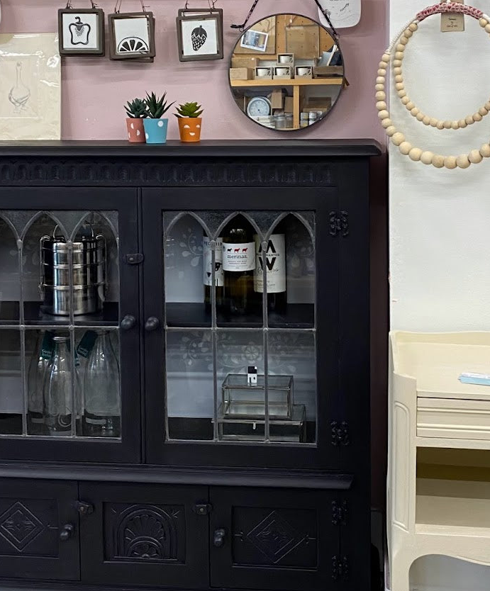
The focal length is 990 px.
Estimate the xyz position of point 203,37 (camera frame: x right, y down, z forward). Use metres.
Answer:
(-0.12, -0.72, 2.76)

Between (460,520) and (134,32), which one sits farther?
(134,32)

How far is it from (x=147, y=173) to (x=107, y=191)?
0.11 metres

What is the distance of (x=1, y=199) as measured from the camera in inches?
99.9

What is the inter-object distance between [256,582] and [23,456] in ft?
2.28

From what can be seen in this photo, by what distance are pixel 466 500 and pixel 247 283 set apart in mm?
775

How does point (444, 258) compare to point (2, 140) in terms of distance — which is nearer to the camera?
point (444, 258)

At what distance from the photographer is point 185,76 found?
2.84 metres

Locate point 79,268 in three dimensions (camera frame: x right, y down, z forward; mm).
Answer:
(-427, -70, 2560)

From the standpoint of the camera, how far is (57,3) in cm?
288

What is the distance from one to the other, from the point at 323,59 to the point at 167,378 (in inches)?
38.3

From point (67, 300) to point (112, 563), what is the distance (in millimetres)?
709

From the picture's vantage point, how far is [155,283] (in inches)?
98.7

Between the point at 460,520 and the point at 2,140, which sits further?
the point at 2,140

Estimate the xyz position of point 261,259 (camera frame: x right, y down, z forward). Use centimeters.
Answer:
(4, -9, 249)

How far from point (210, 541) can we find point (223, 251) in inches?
29.7

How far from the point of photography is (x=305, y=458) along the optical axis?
2.51m

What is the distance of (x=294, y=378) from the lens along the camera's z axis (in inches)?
98.7

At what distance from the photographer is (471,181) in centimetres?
231

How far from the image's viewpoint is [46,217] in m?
2.54

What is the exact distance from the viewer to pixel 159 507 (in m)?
2.58
